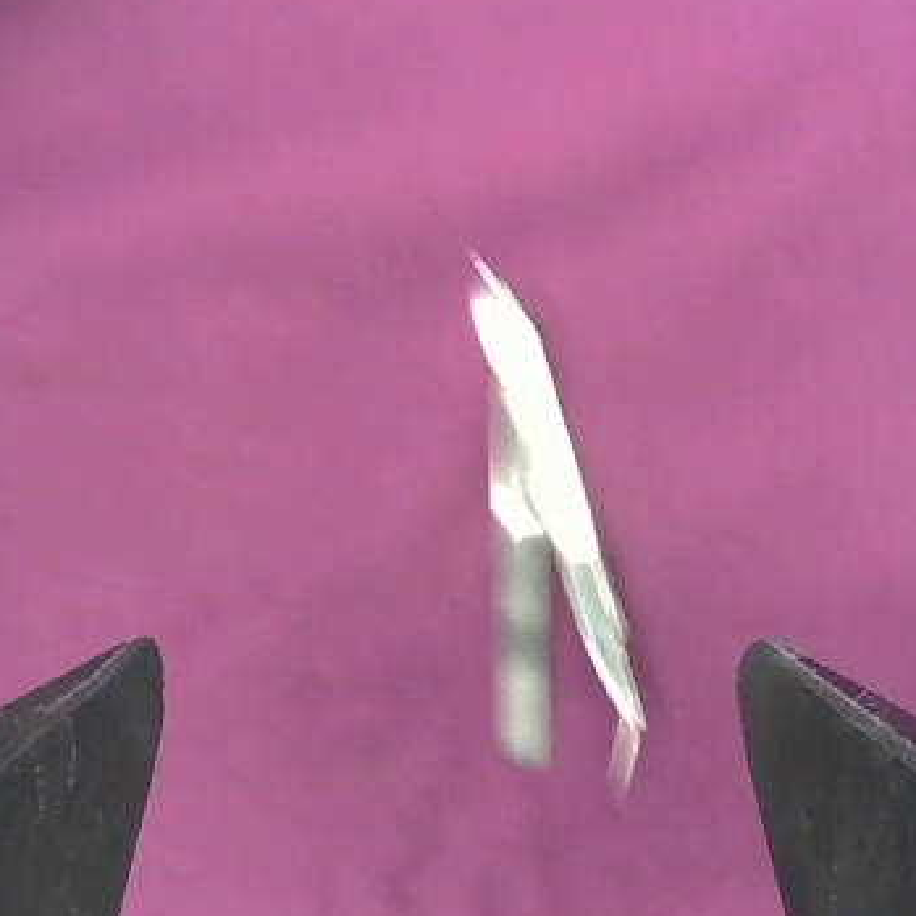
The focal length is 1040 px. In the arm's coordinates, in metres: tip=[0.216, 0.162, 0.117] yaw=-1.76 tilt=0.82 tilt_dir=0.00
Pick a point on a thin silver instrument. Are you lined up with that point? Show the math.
Thin silver instrument: pixel (539, 505)
Where the gripper would land if lowered straight down: (538, 589)
Offset right in the image ~ 0.000 m
Offset up in the image ~ 0.020 m
Image right, in the arm's axes = (cos(yaw), sin(yaw)) = (cos(-1.76), sin(-1.76)) = (-0.188, -0.982)
Image up, in the arm's axes = (-sin(yaw), cos(yaw)) = (0.982, -0.188)
Move = offset right * image right + offset up * image up = 0.000 * (-0.188, -0.982) + 0.020 * (0.982, -0.188) = (0.020, -0.004) m
Target = tip + move = (0.216, 0.162) + (0.020, -0.004) = (0.236, 0.158) m
Distance to move = sqrt(0.020**2 + (-0.004)**2) = 0.02040 m
Lined up (within 0.02 m)? 0.02040 >= 0.02, so no
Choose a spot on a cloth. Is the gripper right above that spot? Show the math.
Cloth: pixel (38, 334)
Where the gripper would land if lowered straight down: (538, 589)
Offset right in the image ~ -0.130 m
Offset up in the image ~ 0.064 m
Image right, in the arm's axes = (cos(yaw), sin(yaw)) = (cos(-1.76), sin(-1.76)) = (-0.188, -0.982)
Image up, in the arm's axes = (-sin(yaw), cos(yaw)) = (0.982, -0.188)
Move = offset right * image right + offset up * image up = -0.130 * (-0.188, -0.982) + 0.064 * (0.982, -0.188) = (0.087, 0.116) m
Target = tip + move = (0.216, 0.162) + (0.087, 0.116) = (0.303, 0.278) m
Distance to move = sqrt(0.087**2 + 0.116**2) = 0.145 m
Lined up (within 0.02 m)? 0.145 >= 0.02, so no
